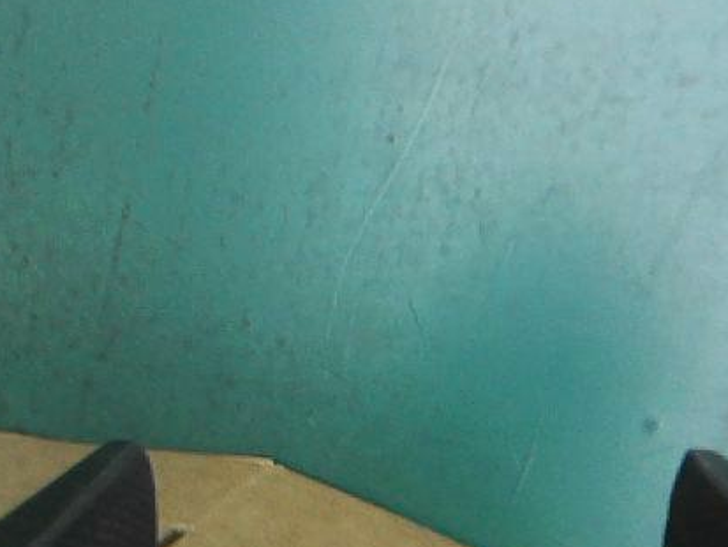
what is distance of the point at (439, 226) to the camera
Use millimetres. Reply in plain English. The depth is 263 mm.
What's the as-the-crow-flies distance from the point at (439, 226) to the point at (566, 316), in millimetres? Reply in plain English. That's roughly 47 mm.
distance the point at (609, 410) and the point at (148, 496)
Use millimetres. Reply in plain English. That's roughly 169 mm.
how far is the point at (103, 530) from the point at (397, 537) in real life
Use millimetres. Reply in plain English. Roughly 168 mm in a straight line.
So how far away from us is the point at (653, 53) in this picture, in millimetres? Reply in plain English. 249 mm or so.
Does the gap between the lens and the point at (397, 537) exceed 180 mm? (Y/N) Y.
How far does the camera sit from the point at (566, 316), in millimetres? Reply in plain English. 256 mm or so.
What's the depth to the point at (609, 410), in millimetres? Reply in plain English. 255 mm.
